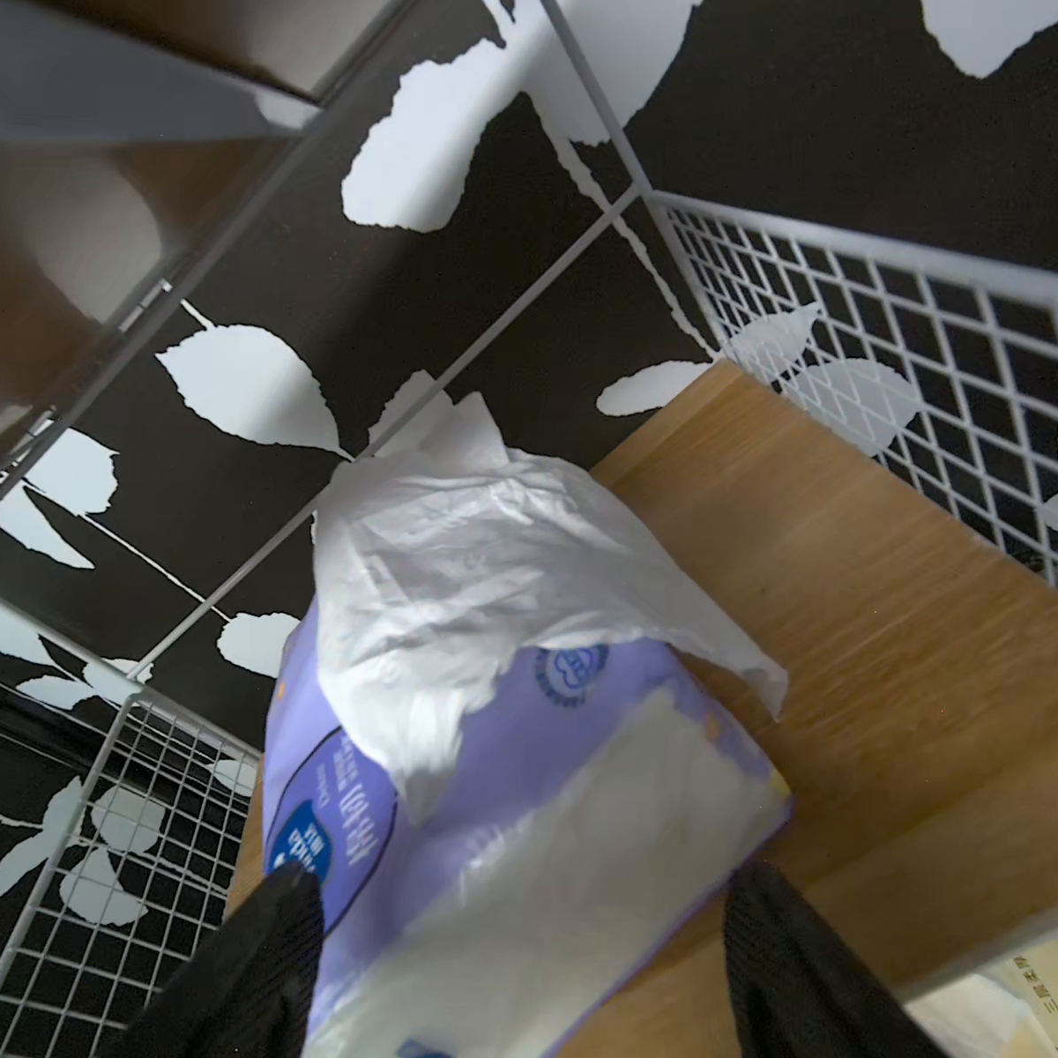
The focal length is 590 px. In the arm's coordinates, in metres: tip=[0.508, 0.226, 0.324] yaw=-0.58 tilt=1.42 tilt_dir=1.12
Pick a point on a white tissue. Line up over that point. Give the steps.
White tissue: pixel (455, 523)
Going straight down, the gripper lands at: (674, 981)
Offset right in the image ≈ -0.001 m
Offset up in the image ≈ 0.069 m
Image right, in the arm's axes = (cos(yaw), sin(yaw)) = (cos(-0.58), sin(-0.58)) = (0.836, -0.548)
Image up, in the arm's axes = (-sin(yaw), cos(yaw)) = (0.548, 0.836)
Move = offset right × image right + offset up × image up = -0.001 × (0.836, -0.548) + 0.069 × (0.548, 0.836) = (0.037, 0.058) m
New position = tip + move = (0.508, 0.226) + (0.037, 0.058) = (0.545, 0.284) m
Distance to move = √(0.037² + 0.058²) = 0.069 m
Lined up before moving (within 0.02 m)? 0.069 ≥ 0.02, so no
